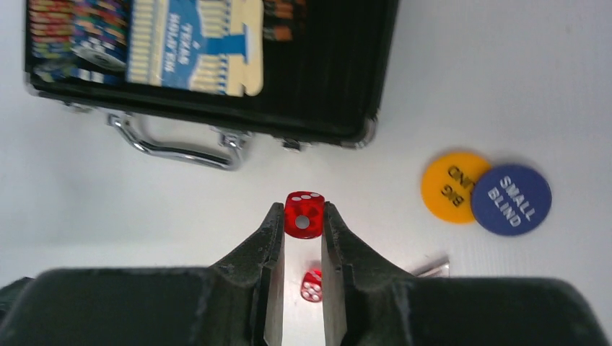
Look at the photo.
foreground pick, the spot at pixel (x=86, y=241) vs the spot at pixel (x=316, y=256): spot at pixel (x=316, y=256)
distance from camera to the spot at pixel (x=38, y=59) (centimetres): 25
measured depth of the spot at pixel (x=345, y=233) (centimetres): 10
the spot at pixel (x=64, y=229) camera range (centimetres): 31
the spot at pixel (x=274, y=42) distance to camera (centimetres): 20
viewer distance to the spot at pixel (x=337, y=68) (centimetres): 19
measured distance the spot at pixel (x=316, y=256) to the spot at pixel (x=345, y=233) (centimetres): 15
